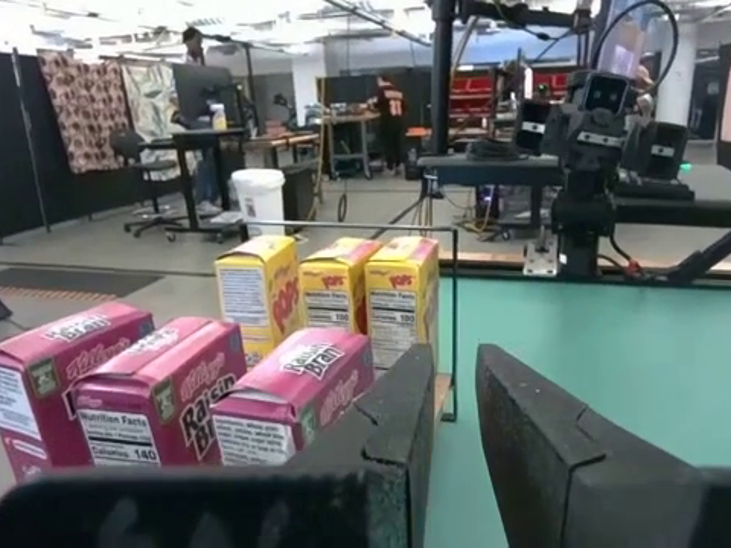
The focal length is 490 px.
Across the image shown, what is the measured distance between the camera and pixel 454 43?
3.978 feet

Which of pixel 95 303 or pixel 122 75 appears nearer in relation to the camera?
pixel 95 303

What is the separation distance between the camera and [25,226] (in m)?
5.125

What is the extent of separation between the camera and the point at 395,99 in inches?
222.64

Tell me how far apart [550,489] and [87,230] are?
5942mm

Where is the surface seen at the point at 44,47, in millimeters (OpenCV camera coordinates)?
(-3194, -2268, 5238)

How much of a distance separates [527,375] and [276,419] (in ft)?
0.411

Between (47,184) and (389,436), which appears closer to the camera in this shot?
(389,436)

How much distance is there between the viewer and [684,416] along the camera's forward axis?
0.414 meters

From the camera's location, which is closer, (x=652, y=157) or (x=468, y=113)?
(x=652, y=157)

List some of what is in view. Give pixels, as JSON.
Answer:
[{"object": "narrow slit", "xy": [456, 381]}]

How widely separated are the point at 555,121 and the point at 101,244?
192.94 inches

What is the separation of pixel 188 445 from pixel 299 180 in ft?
14.933

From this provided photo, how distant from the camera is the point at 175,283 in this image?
358.4 centimetres

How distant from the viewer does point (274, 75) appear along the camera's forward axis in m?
5.523

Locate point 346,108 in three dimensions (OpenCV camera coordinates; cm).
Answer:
(-20.1, -187.4, 565.0)

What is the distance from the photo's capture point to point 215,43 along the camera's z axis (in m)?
5.460

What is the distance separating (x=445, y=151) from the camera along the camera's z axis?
1269 millimetres
